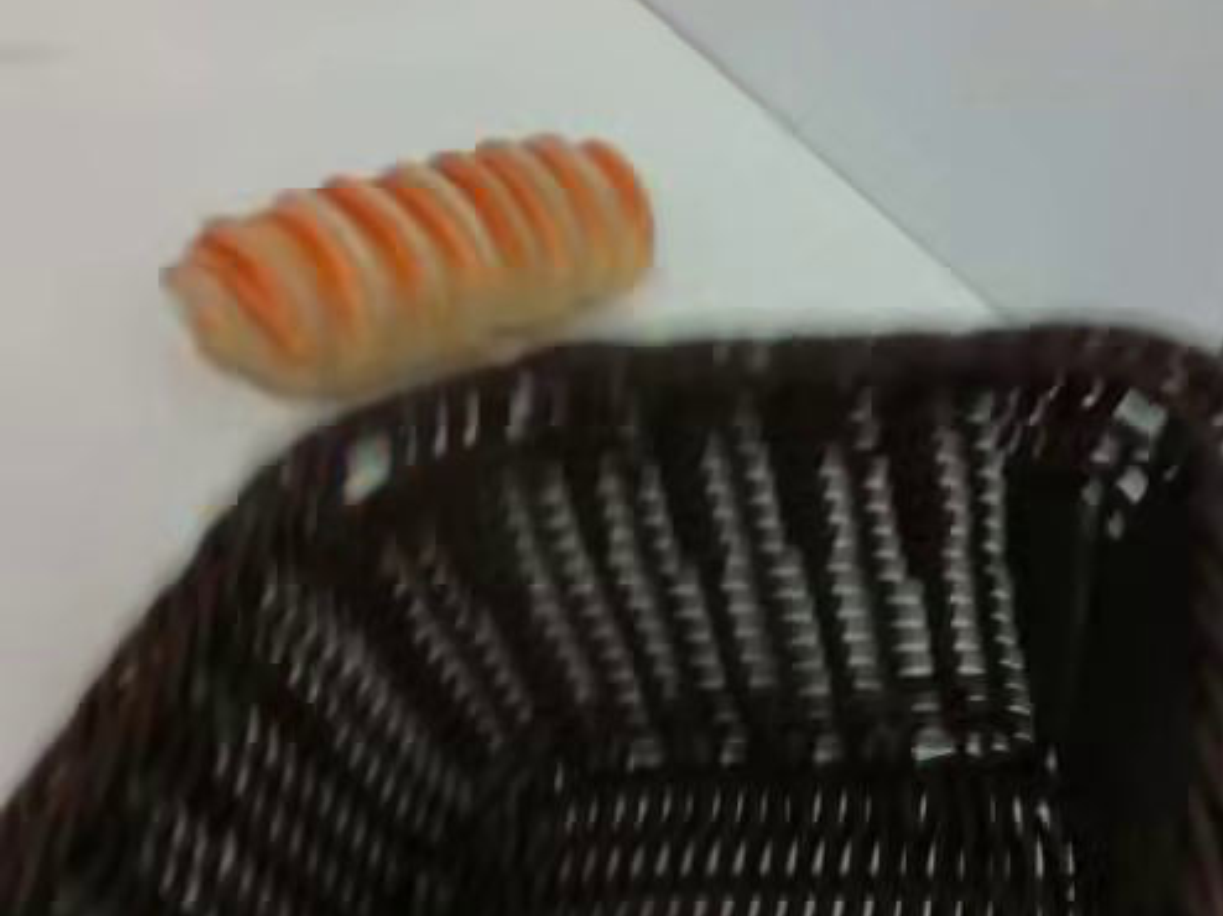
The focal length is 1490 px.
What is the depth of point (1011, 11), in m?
0.458
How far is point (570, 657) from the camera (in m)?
0.371
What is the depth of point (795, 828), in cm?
37.1
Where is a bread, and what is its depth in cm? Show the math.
Position in the image: (409, 261)
Opposite edges: (191, 334), (650, 202)
Span in pixels = sqrt((650 - 191)^2 + (334 - 202)^2) = 478 px
Real span: about 14.1 cm
Distance from the camera = focal length * real span / span in pixels = 1490 * 14.1 / 478 = 44.0 cm
